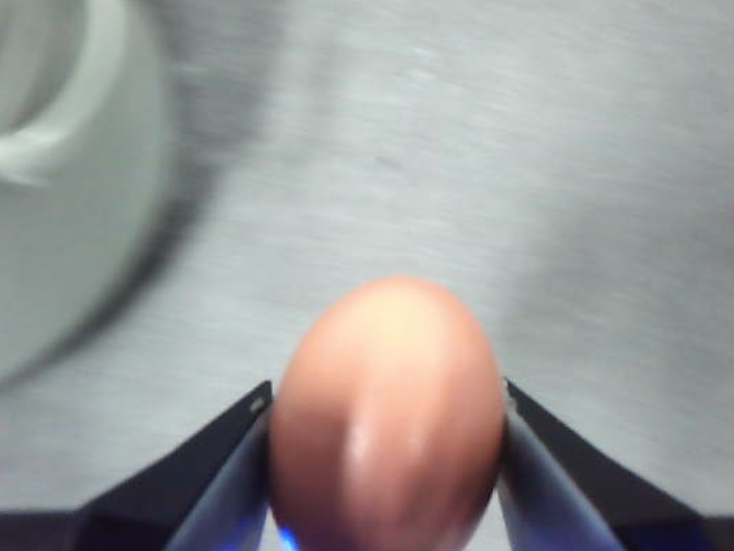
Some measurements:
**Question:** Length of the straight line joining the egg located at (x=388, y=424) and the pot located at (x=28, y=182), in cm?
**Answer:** The egg located at (x=388, y=424) and the pot located at (x=28, y=182) are 17.1 cm apart.

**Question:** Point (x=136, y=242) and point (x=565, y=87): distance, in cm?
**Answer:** The real-world distance between point (x=136, y=242) and point (x=565, y=87) is approximately 21.1 cm.

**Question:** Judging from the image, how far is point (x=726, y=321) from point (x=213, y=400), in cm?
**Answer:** Measured in 3D, the distance from point (x=726, y=321) to point (x=213, y=400) is 22.6 cm.

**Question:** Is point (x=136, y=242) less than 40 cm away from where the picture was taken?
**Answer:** yep

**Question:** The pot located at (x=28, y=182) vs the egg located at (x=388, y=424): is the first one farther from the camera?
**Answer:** yep

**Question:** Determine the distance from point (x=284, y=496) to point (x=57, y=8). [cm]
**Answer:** The distance of point (x=284, y=496) from point (x=57, y=8) is about 18.5 cm.

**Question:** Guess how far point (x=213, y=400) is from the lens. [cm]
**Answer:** Looking through the camera, point (x=213, y=400) is about 28.9 cm away.

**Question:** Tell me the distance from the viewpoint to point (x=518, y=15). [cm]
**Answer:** The depth of point (x=518, y=15) is 30.9 cm.

